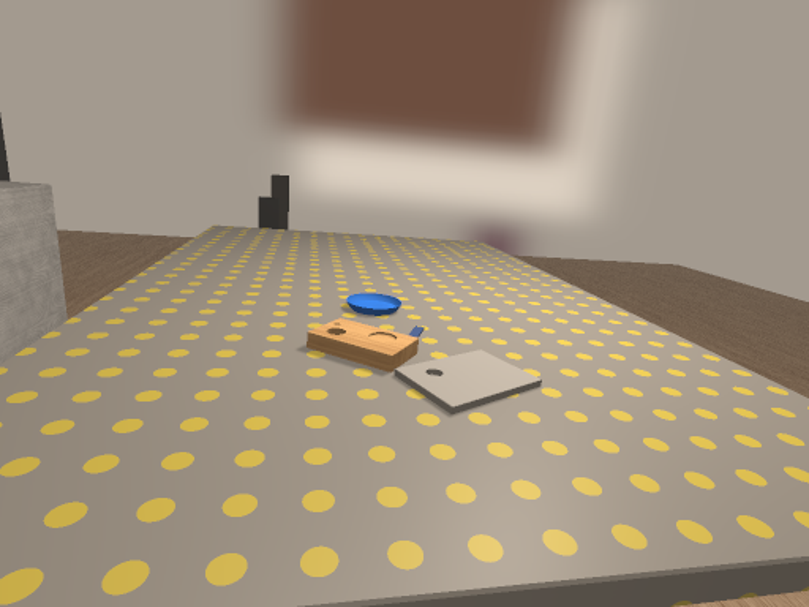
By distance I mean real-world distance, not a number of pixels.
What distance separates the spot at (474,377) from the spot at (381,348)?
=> 0.110 m
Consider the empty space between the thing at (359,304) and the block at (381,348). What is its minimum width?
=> 0.084 m
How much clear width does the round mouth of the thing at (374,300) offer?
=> 0.087 m
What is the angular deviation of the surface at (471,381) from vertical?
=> 90 degrees
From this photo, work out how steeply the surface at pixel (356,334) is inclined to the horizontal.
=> 0 degrees
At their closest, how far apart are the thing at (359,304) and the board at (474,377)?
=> 0.175 m
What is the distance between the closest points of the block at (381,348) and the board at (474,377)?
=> 0.006 m
